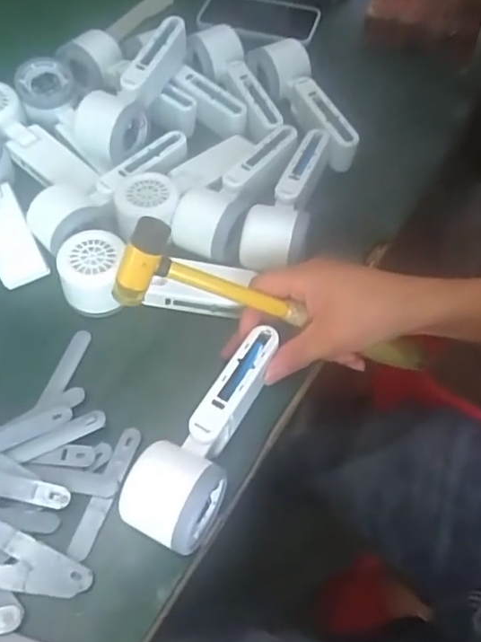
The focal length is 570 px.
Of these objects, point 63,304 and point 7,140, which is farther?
point 7,140

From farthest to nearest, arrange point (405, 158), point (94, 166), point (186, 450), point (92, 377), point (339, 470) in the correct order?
point (339, 470) → point (405, 158) → point (94, 166) → point (92, 377) → point (186, 450)

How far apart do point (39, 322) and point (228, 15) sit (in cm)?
45.8

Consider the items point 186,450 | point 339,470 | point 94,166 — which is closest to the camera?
point 186,450

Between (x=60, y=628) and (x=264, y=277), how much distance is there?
10.57 inches

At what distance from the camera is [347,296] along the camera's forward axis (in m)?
0.414

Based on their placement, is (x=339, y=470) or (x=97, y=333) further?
(x=339, y=470)

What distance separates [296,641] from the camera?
0.549 metres

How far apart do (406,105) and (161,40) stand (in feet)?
0.899

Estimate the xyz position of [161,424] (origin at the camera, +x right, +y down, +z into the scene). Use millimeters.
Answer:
(-61, 80, 445)

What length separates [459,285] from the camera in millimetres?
427

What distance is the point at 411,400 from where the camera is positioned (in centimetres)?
67.3

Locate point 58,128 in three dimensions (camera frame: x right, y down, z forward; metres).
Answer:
(-0.183, -0.193, 0.566)

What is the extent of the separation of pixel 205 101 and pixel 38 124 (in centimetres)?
16.9

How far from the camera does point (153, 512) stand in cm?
36.6

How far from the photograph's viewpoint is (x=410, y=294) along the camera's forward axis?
1.381 ft

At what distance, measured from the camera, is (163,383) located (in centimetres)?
46.6

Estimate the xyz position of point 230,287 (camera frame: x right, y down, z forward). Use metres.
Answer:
(-0.007, -0.024, 0.414)

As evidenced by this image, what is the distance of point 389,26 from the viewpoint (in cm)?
63.3

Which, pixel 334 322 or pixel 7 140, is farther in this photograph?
pixel 7 140

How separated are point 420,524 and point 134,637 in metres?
0.312

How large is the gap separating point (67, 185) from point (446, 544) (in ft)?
1.547

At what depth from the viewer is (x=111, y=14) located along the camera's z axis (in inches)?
44.59
